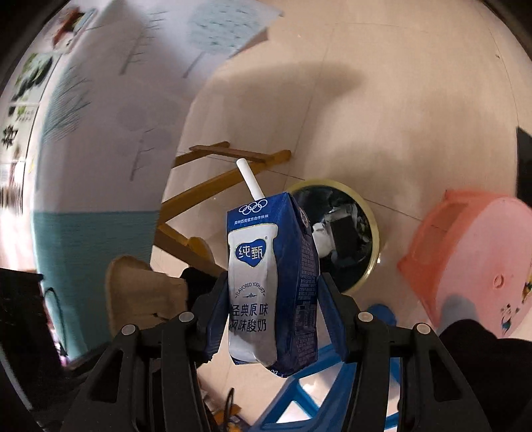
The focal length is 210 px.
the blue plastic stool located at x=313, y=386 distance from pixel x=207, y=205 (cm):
99.3
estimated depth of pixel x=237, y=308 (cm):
9.8
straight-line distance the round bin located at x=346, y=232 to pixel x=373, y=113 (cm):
43.9
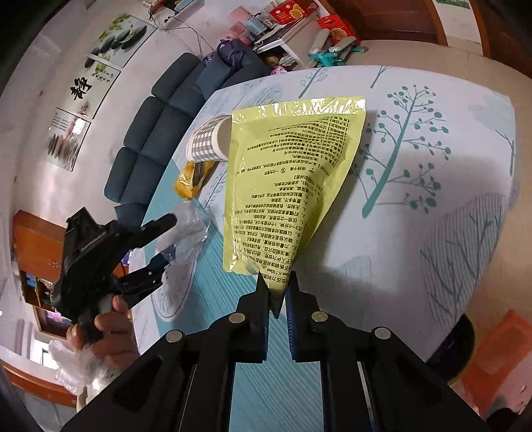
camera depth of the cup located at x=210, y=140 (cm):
21.7
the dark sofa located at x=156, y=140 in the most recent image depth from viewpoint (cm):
173.2
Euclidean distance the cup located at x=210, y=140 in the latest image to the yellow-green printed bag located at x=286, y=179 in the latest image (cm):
14.6
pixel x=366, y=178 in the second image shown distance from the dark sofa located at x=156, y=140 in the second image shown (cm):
224.0
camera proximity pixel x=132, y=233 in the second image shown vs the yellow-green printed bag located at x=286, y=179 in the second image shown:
yellow-green printed bag located at x=286, y=179 in the second image shown
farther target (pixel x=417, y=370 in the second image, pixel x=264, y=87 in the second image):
pixel x=264, y=87 in the second image
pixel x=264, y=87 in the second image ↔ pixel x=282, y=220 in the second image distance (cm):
28.2
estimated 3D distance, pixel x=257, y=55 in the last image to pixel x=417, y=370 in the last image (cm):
207.9
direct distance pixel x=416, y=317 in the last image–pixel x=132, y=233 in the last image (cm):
25.8
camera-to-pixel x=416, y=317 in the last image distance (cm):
7.9
